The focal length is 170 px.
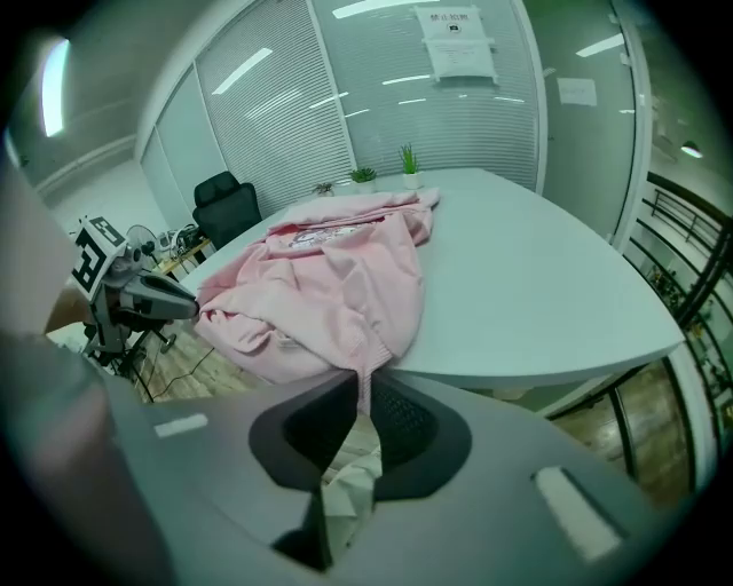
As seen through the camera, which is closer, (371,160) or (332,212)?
(332,212)

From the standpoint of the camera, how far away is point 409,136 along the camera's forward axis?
75.0cm

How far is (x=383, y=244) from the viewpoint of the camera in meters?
0.176

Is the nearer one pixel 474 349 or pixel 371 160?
pixel 474 349

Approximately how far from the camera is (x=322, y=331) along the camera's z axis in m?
0.116

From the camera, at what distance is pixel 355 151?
0.870m

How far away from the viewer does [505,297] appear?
0.393ft

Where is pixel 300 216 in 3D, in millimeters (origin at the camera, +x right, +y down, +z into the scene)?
(-149, -157, 359)

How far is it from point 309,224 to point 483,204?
14.48 inches

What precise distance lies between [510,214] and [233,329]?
0.423m

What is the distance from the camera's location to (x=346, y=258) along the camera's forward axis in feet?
0.506

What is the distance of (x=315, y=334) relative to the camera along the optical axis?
11.6 cm

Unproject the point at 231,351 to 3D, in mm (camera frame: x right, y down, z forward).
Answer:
(-132, 64, 138)

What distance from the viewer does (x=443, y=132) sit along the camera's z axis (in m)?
0.686

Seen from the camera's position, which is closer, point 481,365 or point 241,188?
point 481,365

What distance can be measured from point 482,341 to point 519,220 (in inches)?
9.67

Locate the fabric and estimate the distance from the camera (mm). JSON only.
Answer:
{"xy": [361, 395], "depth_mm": 96}

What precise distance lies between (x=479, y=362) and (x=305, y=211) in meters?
0.419
